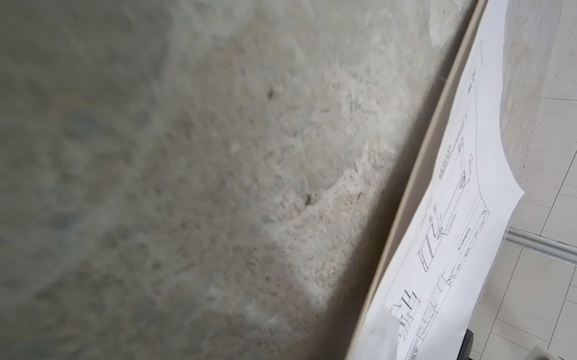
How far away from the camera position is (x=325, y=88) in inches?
2.80

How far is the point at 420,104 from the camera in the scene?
0.109 metres

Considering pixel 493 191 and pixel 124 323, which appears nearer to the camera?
pixel 124 323

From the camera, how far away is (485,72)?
15.0 cm

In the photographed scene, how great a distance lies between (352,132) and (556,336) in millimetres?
917

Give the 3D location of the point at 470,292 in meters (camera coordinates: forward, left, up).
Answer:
(0.302, -0.198, -0.115)

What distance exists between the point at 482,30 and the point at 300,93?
11.2cm

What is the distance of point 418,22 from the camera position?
0.095m

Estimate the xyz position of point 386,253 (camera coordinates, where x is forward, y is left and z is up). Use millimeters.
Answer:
(107, -36, -25)

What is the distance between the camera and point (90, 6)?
39mm

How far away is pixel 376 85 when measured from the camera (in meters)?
0.086

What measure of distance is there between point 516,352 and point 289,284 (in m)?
0.892

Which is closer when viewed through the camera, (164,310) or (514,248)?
(164,310)

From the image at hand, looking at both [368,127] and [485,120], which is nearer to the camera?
[368,127]

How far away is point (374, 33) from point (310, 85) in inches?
1.05

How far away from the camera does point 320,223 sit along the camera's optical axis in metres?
0.081

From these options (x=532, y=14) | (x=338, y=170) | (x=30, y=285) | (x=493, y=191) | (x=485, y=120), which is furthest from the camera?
(x=493, y=191)

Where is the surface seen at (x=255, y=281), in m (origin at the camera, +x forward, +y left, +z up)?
(0.068, 0.007, -0.021)

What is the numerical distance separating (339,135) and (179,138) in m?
0.041

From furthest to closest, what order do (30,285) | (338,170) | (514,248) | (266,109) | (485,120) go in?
1. (514,248)
2. (485,120)
3. (338,170)
4. (266,109)
5. (30,285)

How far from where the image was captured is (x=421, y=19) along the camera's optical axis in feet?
0.313

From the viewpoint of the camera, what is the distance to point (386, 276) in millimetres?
113

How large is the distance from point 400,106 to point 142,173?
0.080 meters
